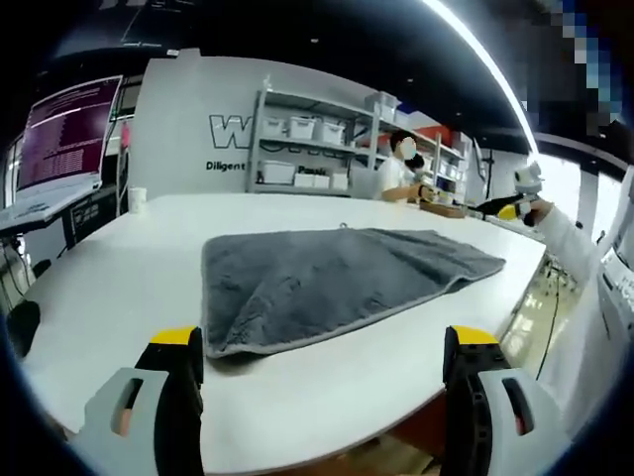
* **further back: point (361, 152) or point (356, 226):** point (361, 152)
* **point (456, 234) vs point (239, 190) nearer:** point (456, 234)
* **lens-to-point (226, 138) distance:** 233 centimeters
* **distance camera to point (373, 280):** 30 centimeters
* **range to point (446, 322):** 21 centimeters
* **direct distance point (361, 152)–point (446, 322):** 263 centimeters
